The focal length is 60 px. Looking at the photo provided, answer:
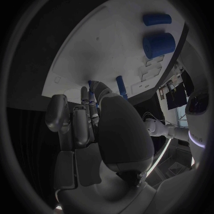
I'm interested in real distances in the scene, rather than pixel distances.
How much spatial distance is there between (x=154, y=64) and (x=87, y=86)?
7.17 inches

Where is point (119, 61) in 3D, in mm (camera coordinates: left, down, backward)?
(-26, -70, -101)

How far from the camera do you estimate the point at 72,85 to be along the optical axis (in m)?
0.13

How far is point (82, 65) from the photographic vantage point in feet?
0.29

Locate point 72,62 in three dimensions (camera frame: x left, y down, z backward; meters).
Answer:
(0.052, -0.055, -0.075)

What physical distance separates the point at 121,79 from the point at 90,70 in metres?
0.07

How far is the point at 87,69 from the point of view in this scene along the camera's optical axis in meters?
0.10

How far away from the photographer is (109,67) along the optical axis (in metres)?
0.11

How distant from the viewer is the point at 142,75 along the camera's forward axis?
0.447ft

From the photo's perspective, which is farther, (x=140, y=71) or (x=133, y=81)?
(x=133, y=81)

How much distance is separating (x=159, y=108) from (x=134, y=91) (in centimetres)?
153.6

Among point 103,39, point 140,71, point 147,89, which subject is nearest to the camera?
point 103,39

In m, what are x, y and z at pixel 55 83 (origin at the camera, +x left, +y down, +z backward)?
(0.116, -0.042, -0.104)

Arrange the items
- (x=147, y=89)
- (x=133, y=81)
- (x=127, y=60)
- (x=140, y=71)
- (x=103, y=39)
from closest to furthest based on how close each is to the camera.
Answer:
1. (x=103, y=39)
2. (x=127, y=60)
3. (x=140, y=71)
4. (x=133, y=81)
5. (x=147, y=89)

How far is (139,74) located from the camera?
15.1cm

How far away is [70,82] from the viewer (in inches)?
4.86

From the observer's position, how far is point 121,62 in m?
0.10

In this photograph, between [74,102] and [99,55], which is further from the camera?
[74,102]

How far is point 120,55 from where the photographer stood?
9.1 centimetres

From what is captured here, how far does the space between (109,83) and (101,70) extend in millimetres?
53

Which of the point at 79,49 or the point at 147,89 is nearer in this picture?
the point at 79,49

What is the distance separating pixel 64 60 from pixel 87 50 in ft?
0.12

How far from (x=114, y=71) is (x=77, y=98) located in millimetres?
155
